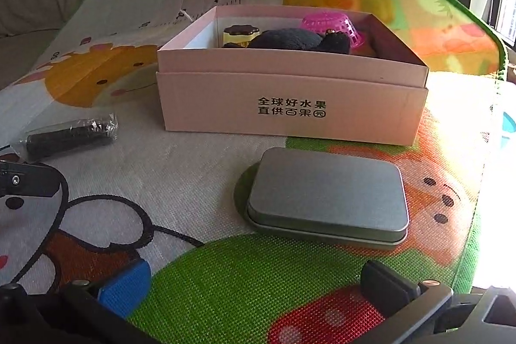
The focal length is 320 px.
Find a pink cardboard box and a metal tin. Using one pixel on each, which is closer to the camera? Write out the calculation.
Pink cardboard box: at (215, 89), depth ≈ 23.0 cm
Metal tin: at (304, 194), depth ≈ 17.4 cm
Depths: 17.4 < 23.0
Closer: metal tin
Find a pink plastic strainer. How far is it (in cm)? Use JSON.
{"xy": [318, 23], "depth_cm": 29.1}
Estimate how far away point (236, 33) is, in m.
0.337
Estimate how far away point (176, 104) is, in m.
0.244
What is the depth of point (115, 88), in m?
0.333
